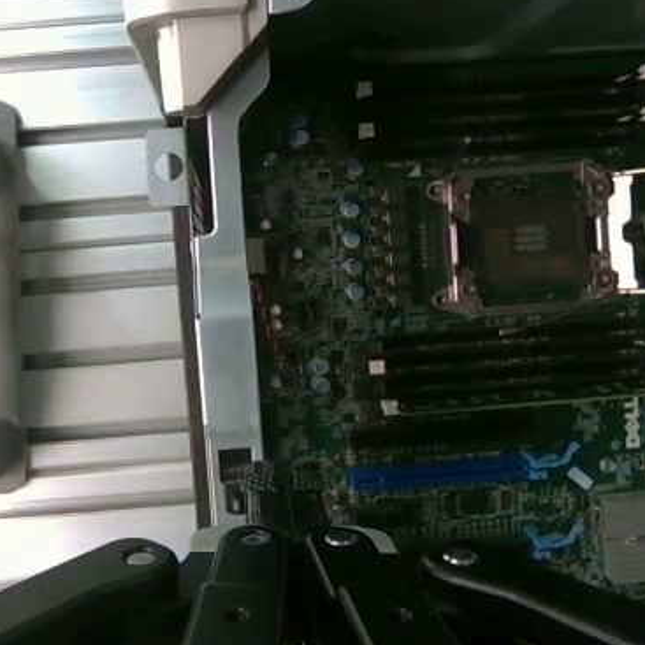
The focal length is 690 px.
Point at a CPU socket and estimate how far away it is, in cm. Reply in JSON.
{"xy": [524, 234], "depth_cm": 35.2}
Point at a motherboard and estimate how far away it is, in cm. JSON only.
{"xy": [524, 278], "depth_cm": 35.3}
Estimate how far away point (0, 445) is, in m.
0.35
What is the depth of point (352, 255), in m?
0.35
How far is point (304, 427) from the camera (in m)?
0.35
